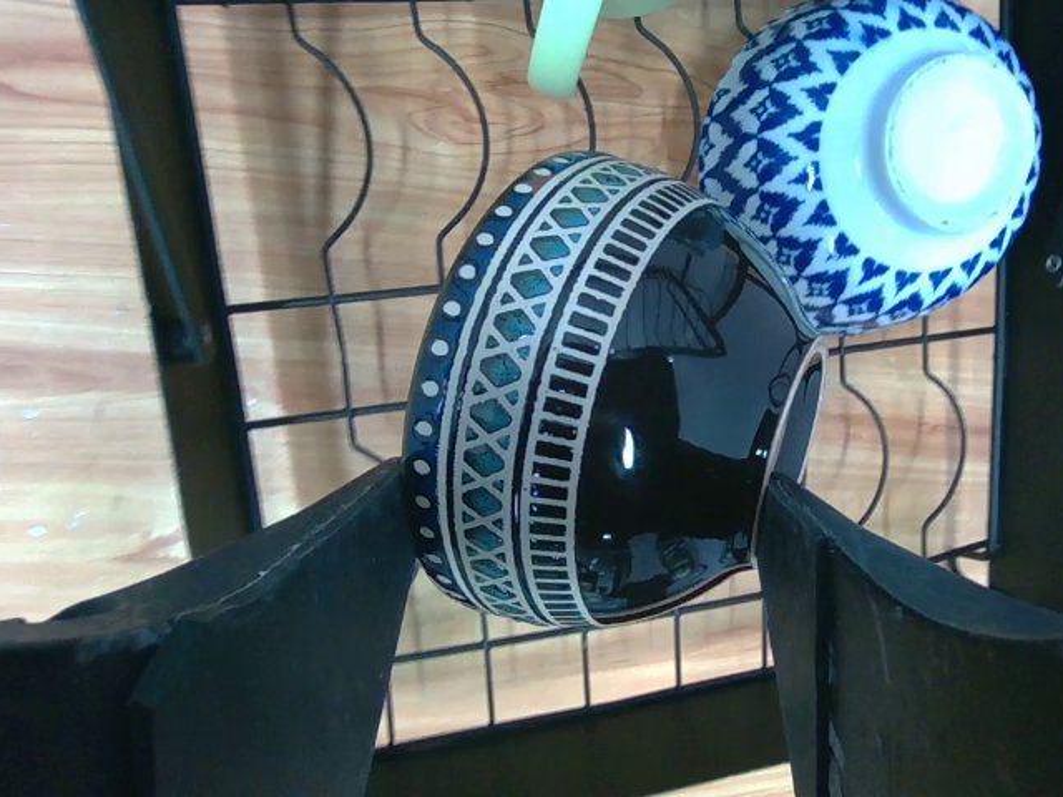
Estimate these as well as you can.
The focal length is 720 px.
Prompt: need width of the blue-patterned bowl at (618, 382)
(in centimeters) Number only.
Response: 7.7

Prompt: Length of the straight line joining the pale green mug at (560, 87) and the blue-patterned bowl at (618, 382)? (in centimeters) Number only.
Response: 11.6

